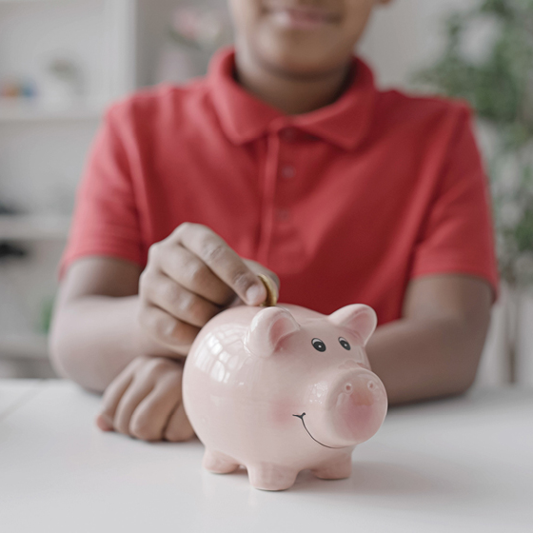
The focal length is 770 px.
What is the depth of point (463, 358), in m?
0.639
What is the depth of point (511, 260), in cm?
160.5
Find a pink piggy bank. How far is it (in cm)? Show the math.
Pixel: (284, 392)
Opposite edges: (187, 407), (377, 377)
Size in pixels = √((377 - 187)² + (407 - 377)²) = 192 px
Real size ≈ 10.6 cm
Depth = focal length · real size / size in pixels = 770 · 10.6 / 192 = 42.5 cm
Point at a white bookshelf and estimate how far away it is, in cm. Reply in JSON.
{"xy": [10, 111], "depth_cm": 156.2}
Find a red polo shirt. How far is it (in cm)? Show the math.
Pixel: (294, 187)
Opposite edges: (87, 164), (487, 207)
Size in pixels = √((487 - 87)² + (207 - 164)²) = 402 px
Real size ≈ 40.7 cm
Depth = focal length · real size / size in pixels = 770 · 40.7 / 402 = 78.0 cm
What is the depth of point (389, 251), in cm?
77.6
